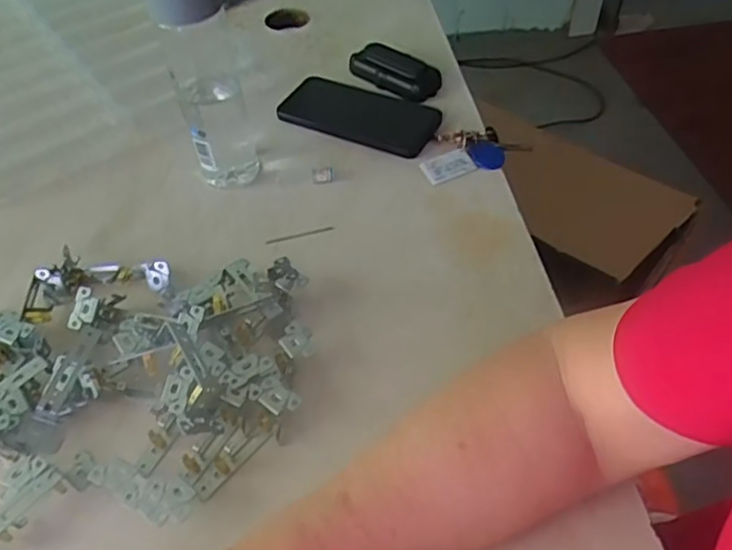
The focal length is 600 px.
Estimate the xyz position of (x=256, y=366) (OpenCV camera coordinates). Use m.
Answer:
(-0.077, 0.065, 0.424)

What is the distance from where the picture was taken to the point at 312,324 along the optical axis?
472 mm

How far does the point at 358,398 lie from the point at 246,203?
242 mm

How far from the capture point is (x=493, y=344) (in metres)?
0.448

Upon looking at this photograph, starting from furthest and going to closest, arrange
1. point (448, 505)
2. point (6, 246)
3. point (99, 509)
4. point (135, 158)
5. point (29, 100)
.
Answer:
point (29, 100), point (135, 158), point (6, 246), point (99, 509), point (448, 505)

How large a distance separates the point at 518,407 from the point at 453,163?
31.1cm

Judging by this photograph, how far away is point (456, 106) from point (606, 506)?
1.410 feet

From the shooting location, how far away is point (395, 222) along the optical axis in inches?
21.37

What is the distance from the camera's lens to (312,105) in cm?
70.0

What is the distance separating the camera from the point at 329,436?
1.343 feet

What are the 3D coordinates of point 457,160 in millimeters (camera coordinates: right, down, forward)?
(90, -112, 593)

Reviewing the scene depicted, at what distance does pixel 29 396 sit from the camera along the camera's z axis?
0.425 meters

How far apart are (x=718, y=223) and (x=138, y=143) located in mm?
962

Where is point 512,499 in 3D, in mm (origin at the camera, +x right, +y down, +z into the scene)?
(81, 124, 329)

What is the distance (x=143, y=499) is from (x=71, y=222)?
28.8 cm

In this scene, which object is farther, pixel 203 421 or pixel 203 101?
pixel 203 101

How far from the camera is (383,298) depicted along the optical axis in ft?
1.601

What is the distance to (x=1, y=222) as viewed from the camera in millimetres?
548

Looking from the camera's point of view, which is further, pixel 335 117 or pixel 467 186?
pixel 335 117

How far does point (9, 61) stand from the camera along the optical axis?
0.752 m

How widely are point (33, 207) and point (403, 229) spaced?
0.339 metres

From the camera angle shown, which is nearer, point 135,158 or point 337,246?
point 337,246

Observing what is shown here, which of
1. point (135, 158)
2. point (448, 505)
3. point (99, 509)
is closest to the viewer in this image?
point (448, 505)
